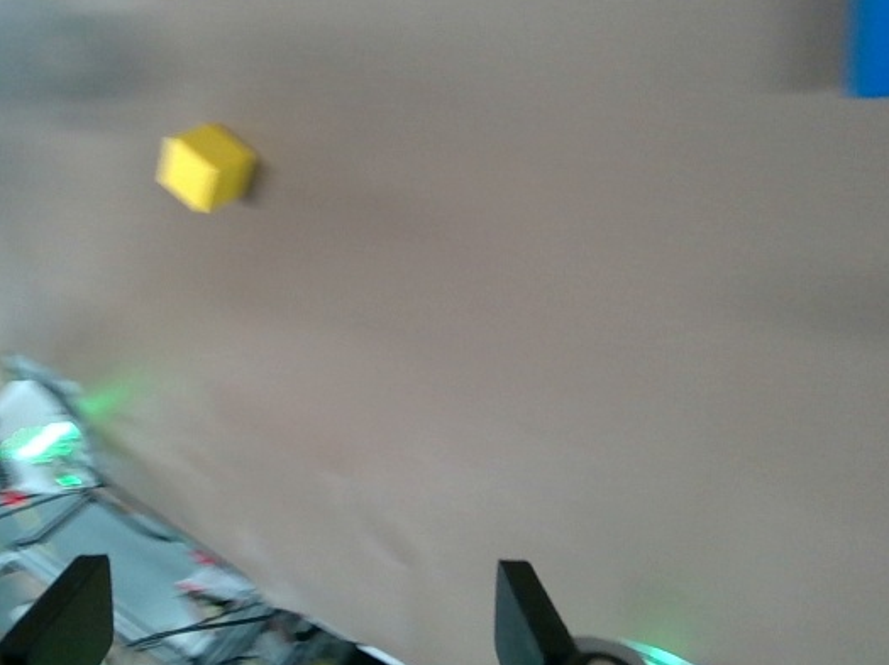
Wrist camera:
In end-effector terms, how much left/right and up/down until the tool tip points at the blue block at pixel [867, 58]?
Right: 9.0 in / up: 6.4 in.

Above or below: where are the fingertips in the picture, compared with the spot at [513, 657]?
Above.

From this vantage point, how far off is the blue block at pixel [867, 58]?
10.8 in.

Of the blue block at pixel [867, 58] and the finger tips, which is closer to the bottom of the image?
The finger tips.

